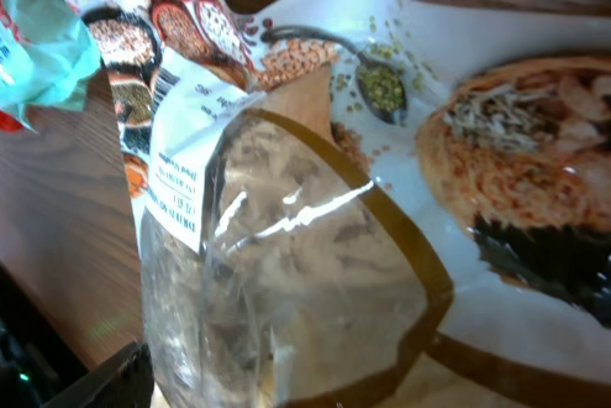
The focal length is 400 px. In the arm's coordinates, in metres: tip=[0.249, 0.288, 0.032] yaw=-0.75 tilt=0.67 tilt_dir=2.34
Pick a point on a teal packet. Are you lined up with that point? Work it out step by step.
Teal packet: pixel (21, 42)
Where the gripper would land if it went straight down: (354, 286)
Gap right in the picture ≈ -0.117 m
Gap up in the picture ≈ 0.071 m
Picture right, in the arm's axes = (cos(yaw), sin(yaw)) = (cos(-0.75), sin(-0.75)) = (0.732, -0.682)
Picture up, in the arm's axes = (-sin(yaw), cos(yaw)) = (0.682, 0.732)
Move = gap right × picture right + gap up × picture up = -0.117 × (0.732, -0.682) + 0.071 × (0.682, 0.732) = (-0.037, 0.132) m
Target = tip + move = (0.249, 0.288) + (-0.037, 0.132) = (0.212, 0.420) m
Distance to move = √((-0.037)² + 0.132²) = 0.137 m
Lined up (within 0.02 m)? 0.137 ≥ 0.02, so no
